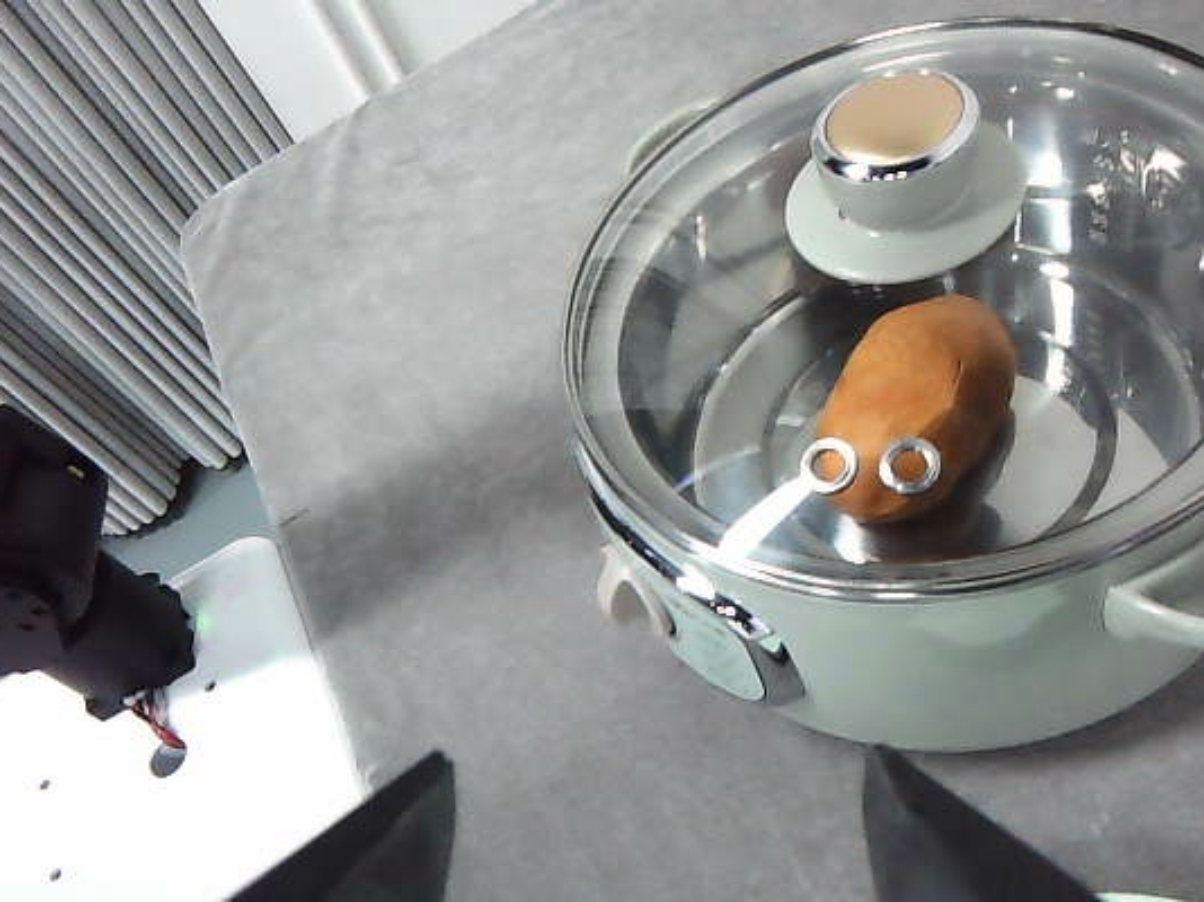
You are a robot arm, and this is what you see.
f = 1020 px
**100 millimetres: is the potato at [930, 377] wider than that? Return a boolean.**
false

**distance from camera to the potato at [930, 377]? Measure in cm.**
35.0 centimetres

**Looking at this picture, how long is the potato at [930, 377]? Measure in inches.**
3.5 inches

